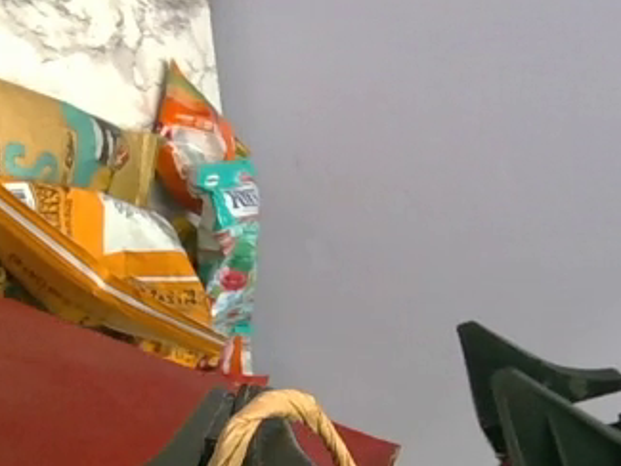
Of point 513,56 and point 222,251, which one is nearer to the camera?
point 222,251

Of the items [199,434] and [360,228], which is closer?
[199,434]

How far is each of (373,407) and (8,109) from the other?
586mm

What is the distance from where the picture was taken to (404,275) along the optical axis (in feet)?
2.897

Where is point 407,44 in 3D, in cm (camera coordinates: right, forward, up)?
(11.0, 88.3, 21.2)

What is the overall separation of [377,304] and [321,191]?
15.0cm

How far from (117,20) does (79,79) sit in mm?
101

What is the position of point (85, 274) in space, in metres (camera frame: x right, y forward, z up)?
(-0.123, 0.404, -0.023)

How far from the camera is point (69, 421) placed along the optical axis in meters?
0.223

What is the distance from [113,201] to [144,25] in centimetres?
29.7

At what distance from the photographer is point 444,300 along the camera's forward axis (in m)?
0.869

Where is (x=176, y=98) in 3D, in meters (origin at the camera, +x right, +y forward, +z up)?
(-0.132, 0.748, 0.131)

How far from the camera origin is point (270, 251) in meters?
0.931

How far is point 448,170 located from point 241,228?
0.966 feet

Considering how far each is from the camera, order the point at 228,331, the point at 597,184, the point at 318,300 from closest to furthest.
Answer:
the point at 228,331, the point at 597,184, the point at 318,300

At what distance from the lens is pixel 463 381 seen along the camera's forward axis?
861mm

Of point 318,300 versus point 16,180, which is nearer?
point 16,180

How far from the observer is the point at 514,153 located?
2.778ft

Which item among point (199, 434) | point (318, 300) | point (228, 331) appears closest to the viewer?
point (199, 434)

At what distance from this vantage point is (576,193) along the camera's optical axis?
82.6cm

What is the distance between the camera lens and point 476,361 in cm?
49.2

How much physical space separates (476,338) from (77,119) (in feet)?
1.022

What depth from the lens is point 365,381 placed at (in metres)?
0.896
